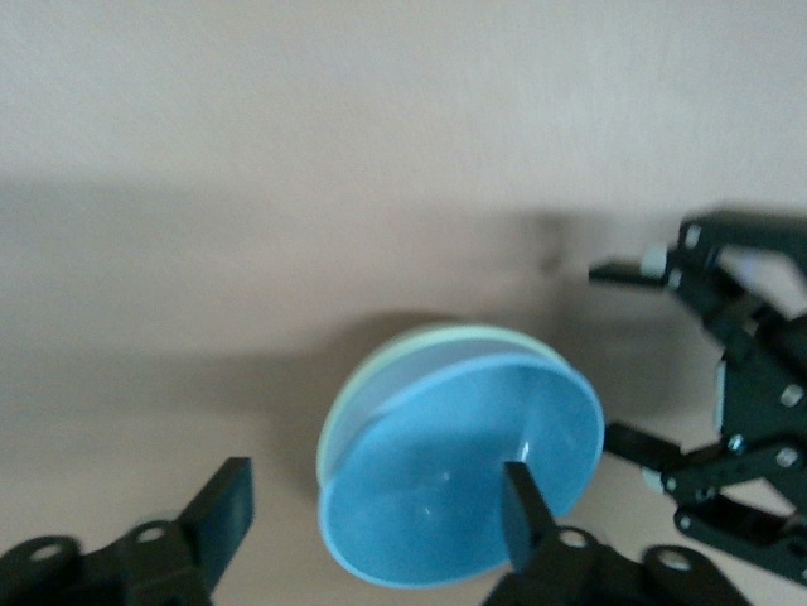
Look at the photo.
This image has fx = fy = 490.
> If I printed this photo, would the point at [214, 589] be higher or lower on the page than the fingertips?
The point at [214, 589] is lower in the photo.
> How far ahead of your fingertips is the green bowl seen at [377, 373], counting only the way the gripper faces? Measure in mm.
The green bowl seen at [377, 373]: 38 mm.
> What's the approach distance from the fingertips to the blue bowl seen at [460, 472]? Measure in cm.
It's 8.6 cm.
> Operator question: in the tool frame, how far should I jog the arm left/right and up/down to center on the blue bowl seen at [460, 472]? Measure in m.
Go 0.038 m right and 0.030 m down.
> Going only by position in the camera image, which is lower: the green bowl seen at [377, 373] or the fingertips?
In the camera image, the fingertips appear lower than the green bowl seen at [377, 373].
